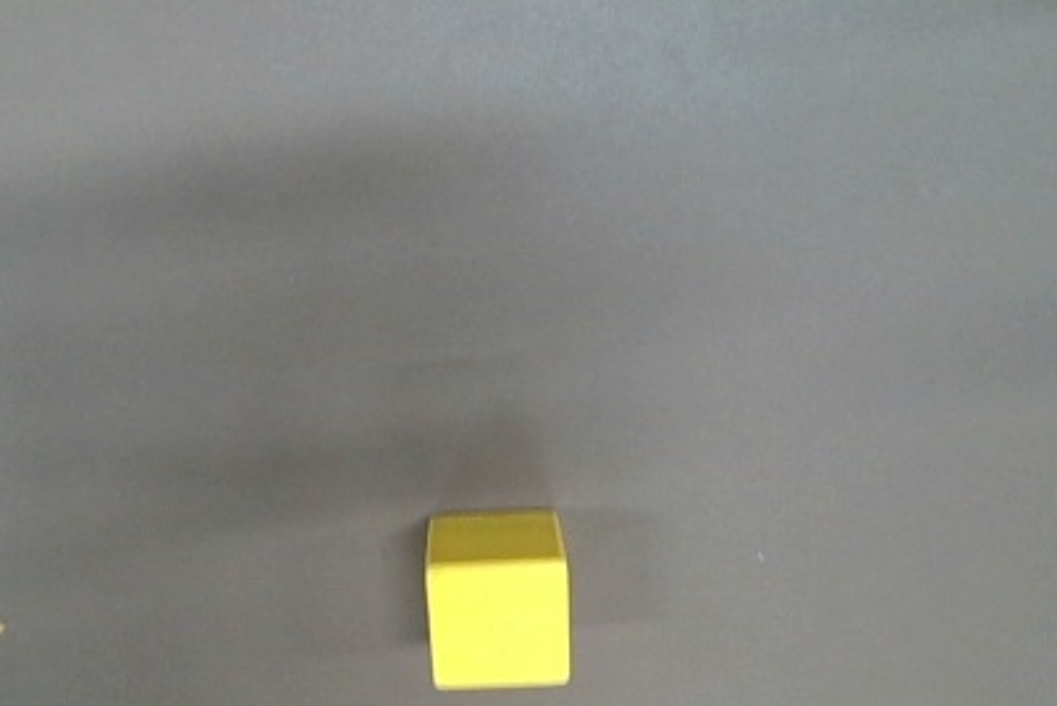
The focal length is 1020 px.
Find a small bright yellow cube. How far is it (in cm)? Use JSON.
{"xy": [497, 568], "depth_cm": 35.6}
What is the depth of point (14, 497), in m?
0.399
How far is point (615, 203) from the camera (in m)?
0.357
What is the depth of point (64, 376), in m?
0.382
